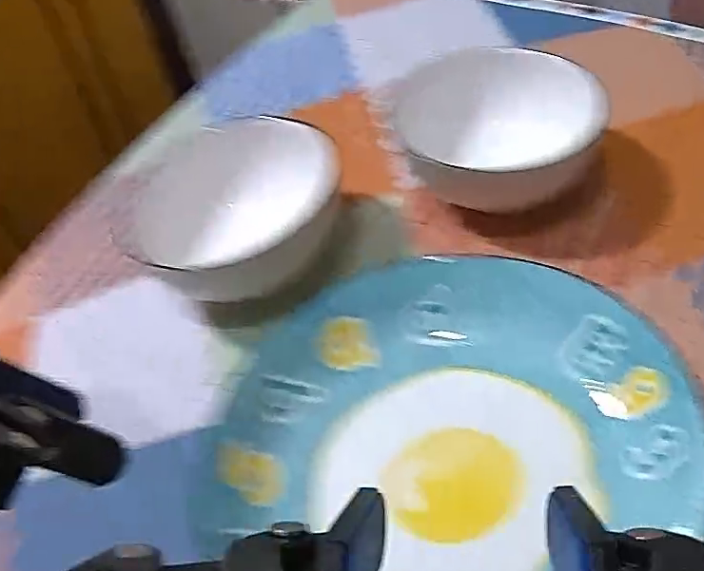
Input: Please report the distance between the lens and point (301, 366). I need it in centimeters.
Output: Around 31.0 centimeters
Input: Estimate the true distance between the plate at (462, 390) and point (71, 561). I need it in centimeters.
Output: Around 20.5 centimeters
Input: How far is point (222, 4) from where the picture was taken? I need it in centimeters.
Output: Around 179.1 centimeters
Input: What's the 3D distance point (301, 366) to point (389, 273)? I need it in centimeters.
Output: Around 5.7 centimeters
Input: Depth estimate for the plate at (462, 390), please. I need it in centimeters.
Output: Around 29.7 centimeters
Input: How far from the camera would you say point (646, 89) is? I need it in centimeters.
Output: Around 45.0 centimeters
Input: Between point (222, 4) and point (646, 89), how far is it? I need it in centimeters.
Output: Around 157.9 centimeters
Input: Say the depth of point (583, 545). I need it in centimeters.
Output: Around 9.4 centimeters
